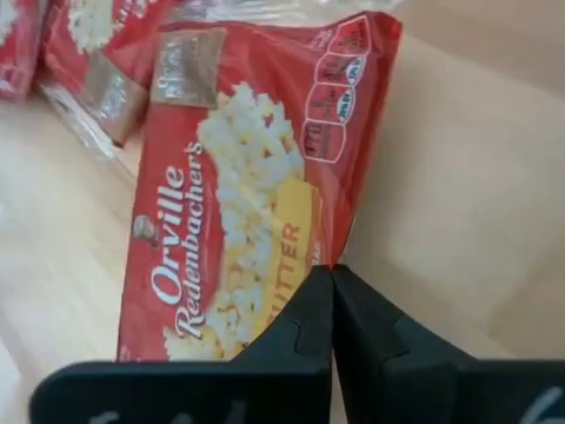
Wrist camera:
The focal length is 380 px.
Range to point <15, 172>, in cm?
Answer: It's roughly 23.7 centimeters from the lens.
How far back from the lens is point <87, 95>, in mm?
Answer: The camera is 194 millimeters from point <87, 95>.
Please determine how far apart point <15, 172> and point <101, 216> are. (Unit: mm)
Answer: The distance is about 89 millimeters.
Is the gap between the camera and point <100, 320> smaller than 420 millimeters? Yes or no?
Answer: yes
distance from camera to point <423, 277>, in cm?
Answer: Around 11.3 centimeters.
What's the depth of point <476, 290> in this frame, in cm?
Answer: Around 10.6 centimeters.
